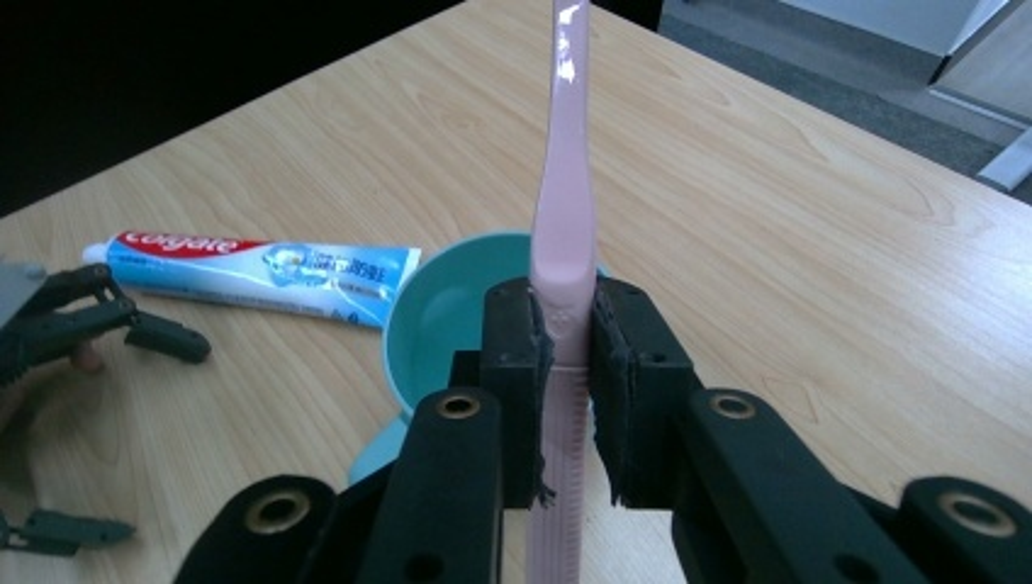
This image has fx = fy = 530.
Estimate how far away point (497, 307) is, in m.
0.093
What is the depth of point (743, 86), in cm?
41.5
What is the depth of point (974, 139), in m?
1.187
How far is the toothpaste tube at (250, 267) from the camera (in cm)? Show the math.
Actual size ≈ 3.8 cm
Endpoints: (248, 305), (252, 242)
Apparent size = √((252 − 248)² + (305 − 242)²) = 63 px
Depth = focal length × actual size / apparent size = 530 × 3.8 / 63 = 32.0 cm
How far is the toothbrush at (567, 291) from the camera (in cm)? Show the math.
Actual size ≈ 1.1 cm
Endpoints: (533, 291), (591, 292)
Apparent size = √((591 − 533)² + (292 − 291)²) = 58 px
Depth = focal length × actual size / apparent size = 530 × 1.1 / 58 = 10.1 cm
